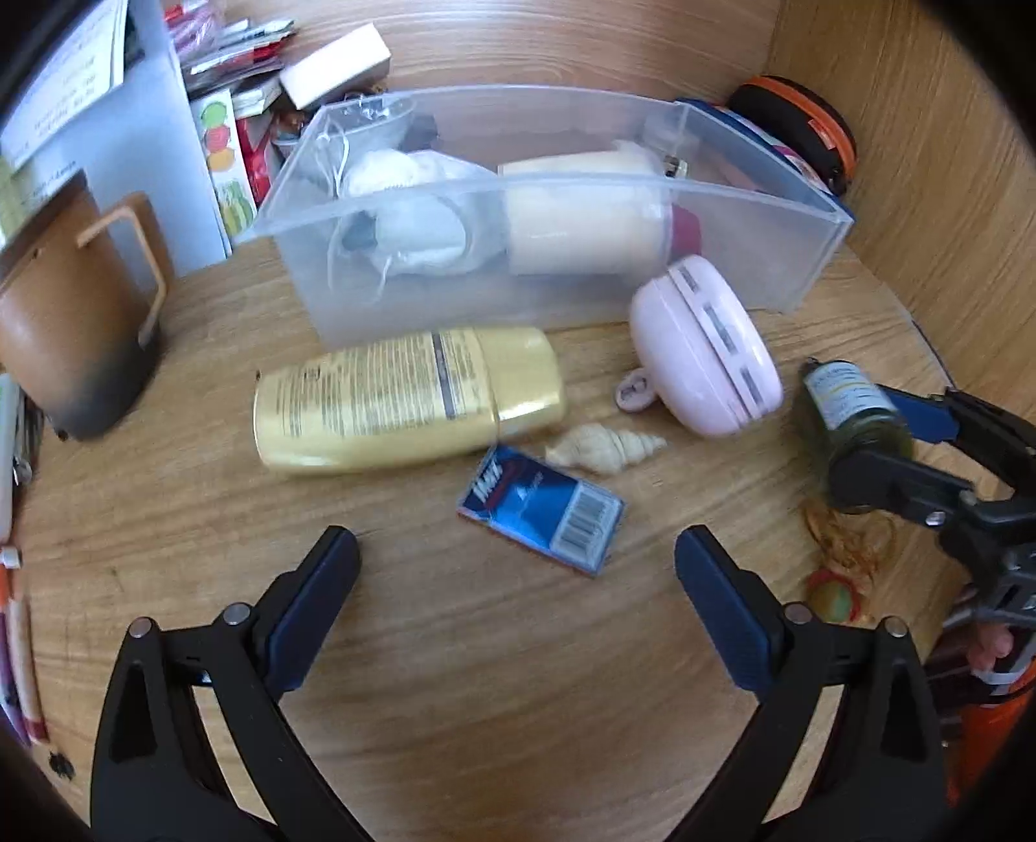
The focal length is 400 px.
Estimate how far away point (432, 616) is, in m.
0.105
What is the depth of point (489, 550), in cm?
11.7
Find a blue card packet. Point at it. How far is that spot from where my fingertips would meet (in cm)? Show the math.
Where the fingertips would meet: at (517, 523), depth ≈ 13.1 cm
Blue card packet: at (540, 515), depth ≈ 11.7 cm
Forward = object depth - fingertip depth = 11.7 - 13.1 = -1.4 cm
Right of the fingertips ≈ 0.7 cm
Down from the fingertips ≈ -0.6 cm
Total distance = √(forward² + right² + down²) = √((-1.4)² + 0.7² + (-0.6)²) = 1.7 cm
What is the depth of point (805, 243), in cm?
14.5
